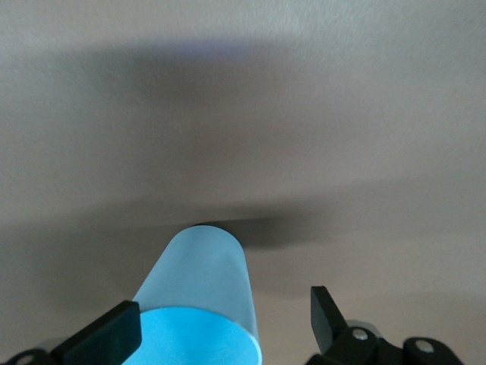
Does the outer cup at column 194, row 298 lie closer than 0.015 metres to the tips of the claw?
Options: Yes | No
No
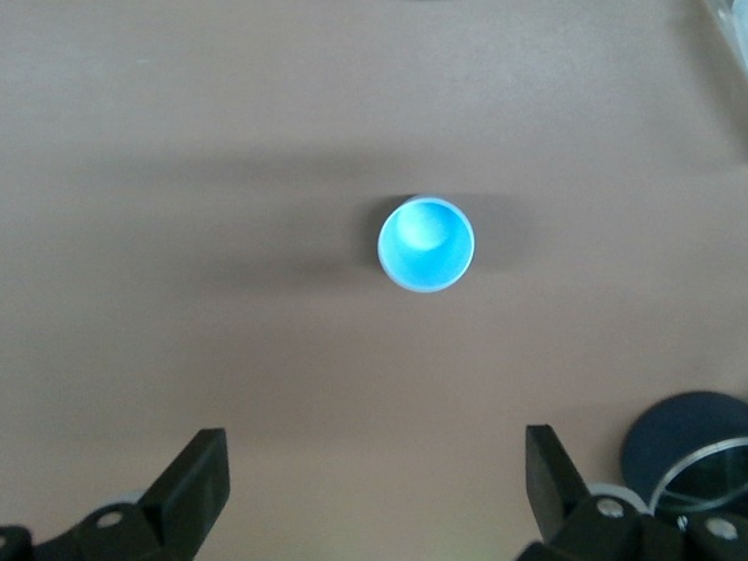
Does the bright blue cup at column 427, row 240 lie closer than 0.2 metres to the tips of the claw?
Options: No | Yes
No
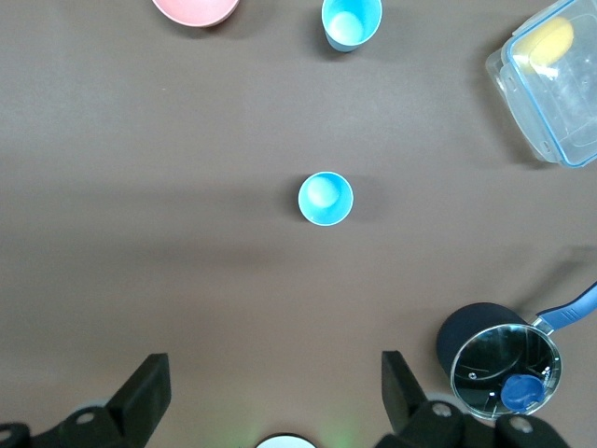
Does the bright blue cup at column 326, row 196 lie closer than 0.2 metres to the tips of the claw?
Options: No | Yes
No
